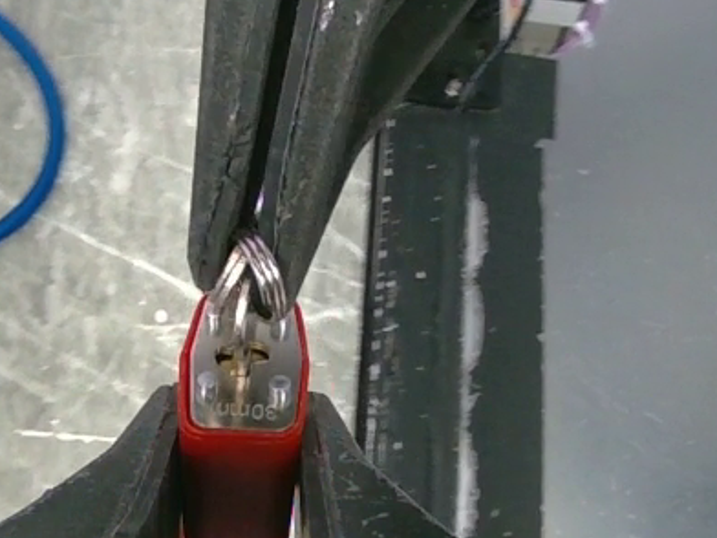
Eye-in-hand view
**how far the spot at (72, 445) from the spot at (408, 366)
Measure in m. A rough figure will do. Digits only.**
0.23

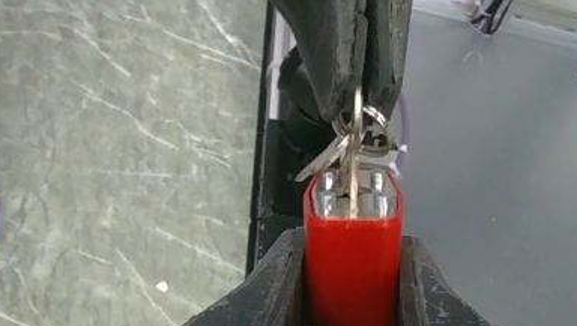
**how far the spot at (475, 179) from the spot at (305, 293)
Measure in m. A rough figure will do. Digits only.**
0.68

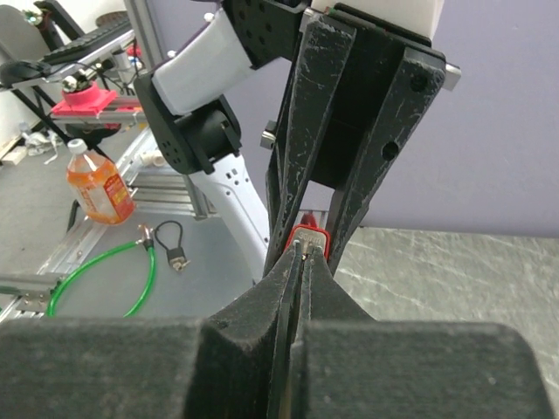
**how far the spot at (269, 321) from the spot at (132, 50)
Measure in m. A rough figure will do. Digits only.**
0.95

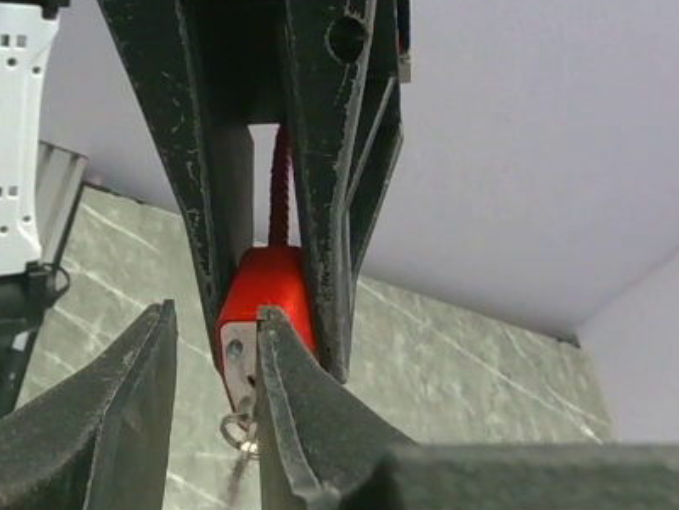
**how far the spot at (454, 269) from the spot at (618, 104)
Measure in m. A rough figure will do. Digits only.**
0.29

